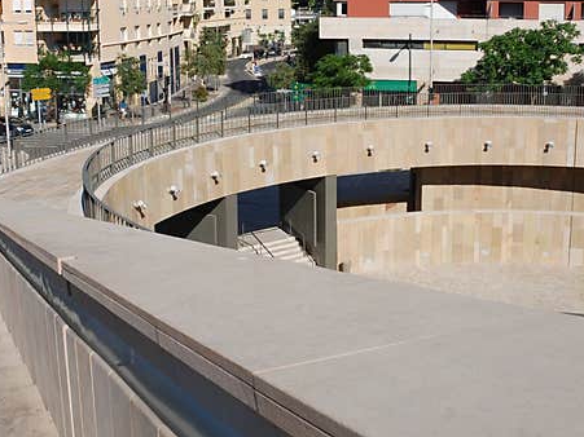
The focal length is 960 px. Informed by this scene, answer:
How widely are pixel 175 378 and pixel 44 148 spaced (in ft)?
98.6

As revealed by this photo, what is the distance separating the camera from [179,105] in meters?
65.2

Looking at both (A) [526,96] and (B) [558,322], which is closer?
(B) [558,322]

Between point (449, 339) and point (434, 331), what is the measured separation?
119 millimetres

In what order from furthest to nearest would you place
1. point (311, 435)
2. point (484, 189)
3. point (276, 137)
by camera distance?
1. point (484, 189)
2. point (276, 137)
3. point (311, 435)

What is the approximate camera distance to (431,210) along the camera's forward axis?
35.8 meters

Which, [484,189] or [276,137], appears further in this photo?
[484,189]

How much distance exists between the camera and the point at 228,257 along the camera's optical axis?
514 centimetres

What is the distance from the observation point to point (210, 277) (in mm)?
4638

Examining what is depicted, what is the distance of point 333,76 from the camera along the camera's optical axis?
45.4 meters

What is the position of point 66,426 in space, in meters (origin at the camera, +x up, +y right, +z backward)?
(-1.40, -1.52, -6.48)

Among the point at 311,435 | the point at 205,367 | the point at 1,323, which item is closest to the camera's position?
the point at 311,435

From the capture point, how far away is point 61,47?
5825 centimetres

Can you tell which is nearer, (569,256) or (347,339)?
(347,339)

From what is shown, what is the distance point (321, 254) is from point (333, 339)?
30.2m

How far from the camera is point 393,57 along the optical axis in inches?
1926

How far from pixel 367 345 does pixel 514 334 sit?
1.73ft

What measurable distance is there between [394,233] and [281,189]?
450 cm

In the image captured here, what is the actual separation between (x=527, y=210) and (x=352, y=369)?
3355 centimetres

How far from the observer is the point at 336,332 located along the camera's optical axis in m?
3.48

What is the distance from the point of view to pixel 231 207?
2889 centimetres

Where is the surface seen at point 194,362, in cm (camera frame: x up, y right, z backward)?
(-52, -35, -348)

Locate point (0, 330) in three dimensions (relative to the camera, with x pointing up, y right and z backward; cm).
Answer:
(-116, -302, -1000)
